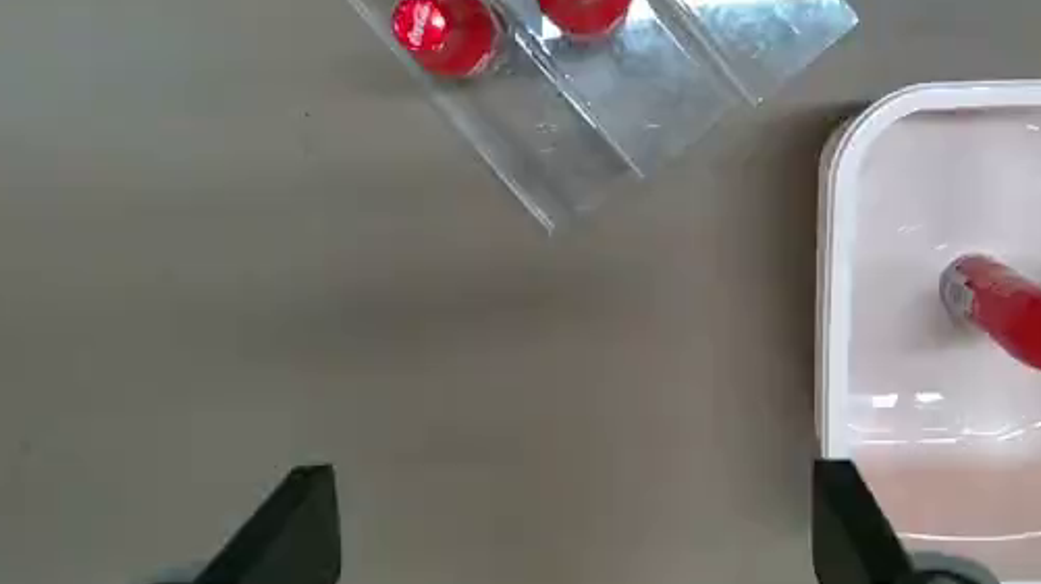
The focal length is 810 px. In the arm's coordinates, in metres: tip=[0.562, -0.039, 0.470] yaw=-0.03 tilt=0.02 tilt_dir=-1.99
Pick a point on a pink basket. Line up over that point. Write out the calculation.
Pink basket: pixel (1021, 94)
Where the gripper would land: (621, 176)
Gap right in the picture: about 0.234 m
Gap up in the picture: about 0.062 m
Picture right, in the arm's axes = (cos(yaw), sin(yaw)) = (cos(-0.03), sin(-0.03)) = (1.000, -0.030)
Picture up, in the arm's axes = (-sin(yaw), cos(yaw)) = (0.030, 1.000)
Move = gap right * picture right + gap up * picture up = 0.234 * (1.000, -0.030) + 0.062 * (0.030, 1.000) = (0.236, 0.055) m
Target = tip + move = (0.562, -0.039) + (0.236, 0.055) = (0.798, 0.016) m
Distance to move = sqrt(0.236^2 + 0.055^2) = 0.242 m
Already lined up (within 0.02 m)? 0.242 >= 0.02, so no
